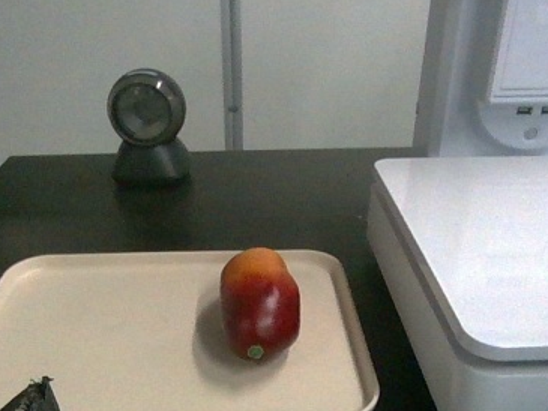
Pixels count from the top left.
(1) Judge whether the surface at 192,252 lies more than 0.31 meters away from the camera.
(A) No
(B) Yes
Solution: (B) Yes
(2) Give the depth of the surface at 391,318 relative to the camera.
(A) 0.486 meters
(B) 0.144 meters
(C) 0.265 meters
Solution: (A) 0.486 meters
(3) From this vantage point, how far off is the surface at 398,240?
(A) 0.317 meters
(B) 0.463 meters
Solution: (B) 0.463 meters
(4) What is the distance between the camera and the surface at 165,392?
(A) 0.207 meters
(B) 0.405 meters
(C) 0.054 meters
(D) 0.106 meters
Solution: (B) 0.405 meters
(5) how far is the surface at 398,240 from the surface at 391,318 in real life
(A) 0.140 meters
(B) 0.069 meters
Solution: (B) 0.069 meters
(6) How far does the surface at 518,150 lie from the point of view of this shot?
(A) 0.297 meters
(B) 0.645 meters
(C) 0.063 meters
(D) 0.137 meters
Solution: (B) 0.645 meters
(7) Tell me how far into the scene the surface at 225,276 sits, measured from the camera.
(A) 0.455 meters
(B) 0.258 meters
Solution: (A) 0.455 meters
